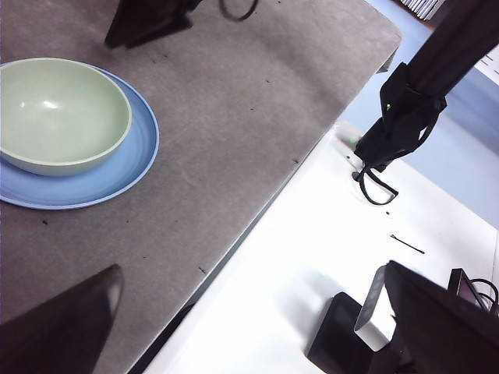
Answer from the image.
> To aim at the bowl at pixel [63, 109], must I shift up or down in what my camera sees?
Up
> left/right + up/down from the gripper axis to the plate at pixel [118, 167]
Left by 15.4 cm, then down by 4.6 cm
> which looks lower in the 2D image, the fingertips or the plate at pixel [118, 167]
The fingertips
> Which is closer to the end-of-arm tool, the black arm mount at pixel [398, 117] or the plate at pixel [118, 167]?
The plate
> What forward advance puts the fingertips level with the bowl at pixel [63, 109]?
30.7 cm
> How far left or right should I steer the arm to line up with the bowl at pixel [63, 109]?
Left by 22.0 cm
